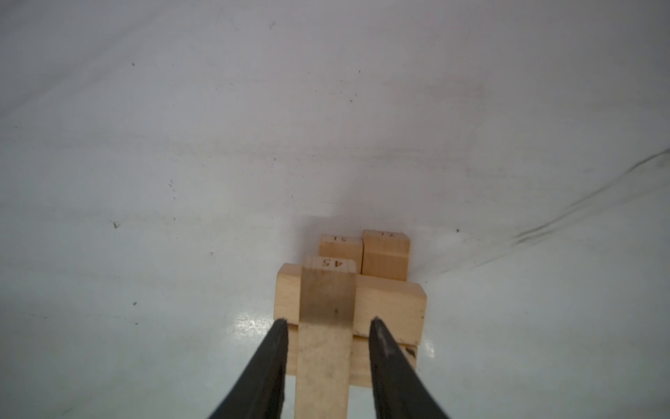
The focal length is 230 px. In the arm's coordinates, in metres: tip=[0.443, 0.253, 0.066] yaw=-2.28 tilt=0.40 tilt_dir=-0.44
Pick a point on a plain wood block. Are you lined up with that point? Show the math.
Plain wood block: pixel (336, 246)
Where the gripper would land: (327, 319)
Gap right in the image ≈ 0.002 m
Gap up in the image ≈ 0.023 m
Image right, in the arm's axes = (cos(yaw), sin(yaw)) = (cos(-2.28), sin(-2.28)) = (-0.651, -0.759)
Image up, in the arm's axes = (-sin(yaw), cos(yaw)) = (0.759, -0.651)
Move = gap right · image right + gap up · image up = 0.002 · (-0.651, -0.759) + 0.023 · (0.759, -0.651) = (0.016, -0.016) m
New position = tip + move = (0.443, 0.253) + (0.016, -0.016) = (0.459, 0.237) m
Length of the move = √(0.016² + (-0.016)²) = 0.023 m
Lined up (within 0.02 m)? 0.023 ≥ 0.02, so no
